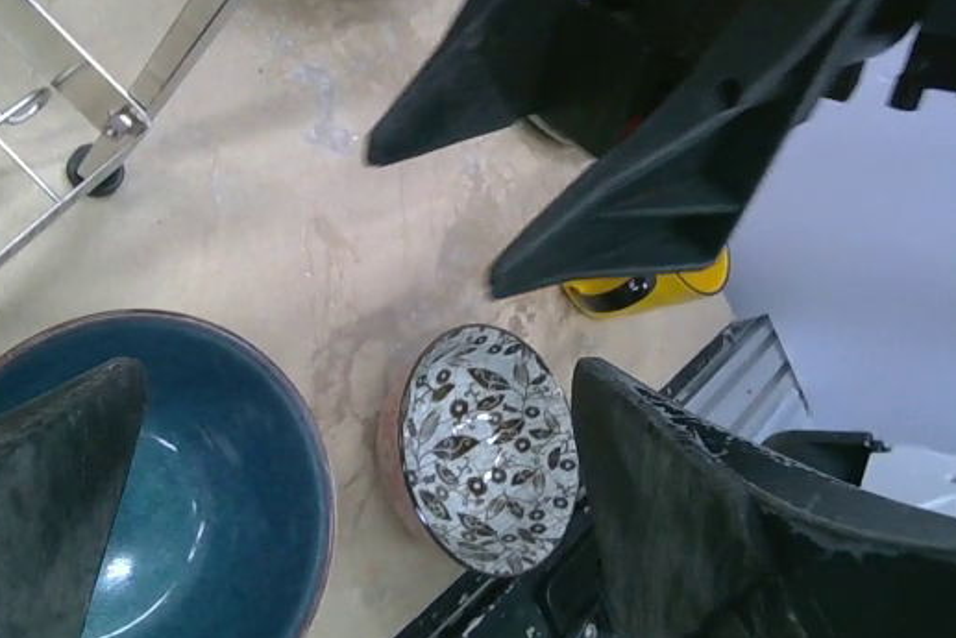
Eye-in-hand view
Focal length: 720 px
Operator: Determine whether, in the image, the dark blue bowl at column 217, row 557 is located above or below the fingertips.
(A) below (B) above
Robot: (A)
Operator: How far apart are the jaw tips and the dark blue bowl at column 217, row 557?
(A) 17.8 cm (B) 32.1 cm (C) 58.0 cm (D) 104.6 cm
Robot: (A)
